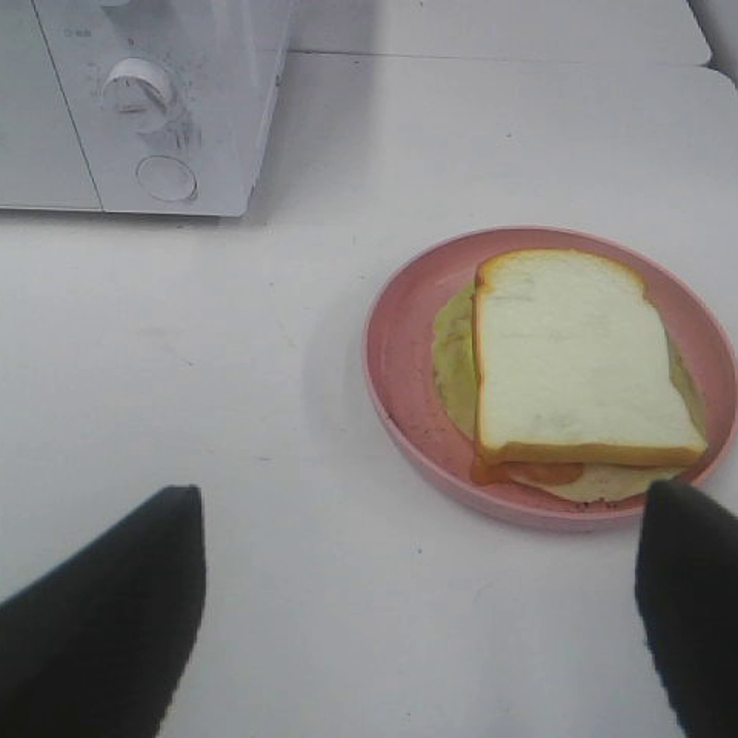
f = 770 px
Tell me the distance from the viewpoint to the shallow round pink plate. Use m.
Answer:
0.464
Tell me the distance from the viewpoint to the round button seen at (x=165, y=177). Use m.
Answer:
0.487
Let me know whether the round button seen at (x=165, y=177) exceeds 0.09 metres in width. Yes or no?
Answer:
no
